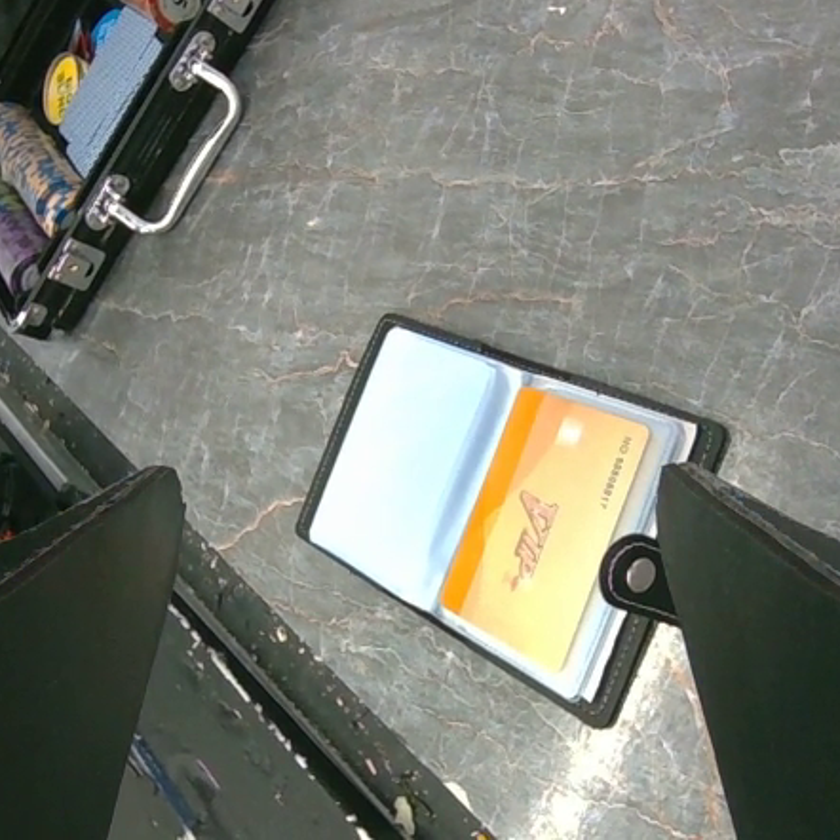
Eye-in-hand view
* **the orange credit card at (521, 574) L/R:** right
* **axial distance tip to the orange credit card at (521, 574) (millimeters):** 47
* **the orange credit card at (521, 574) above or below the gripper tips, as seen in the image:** below
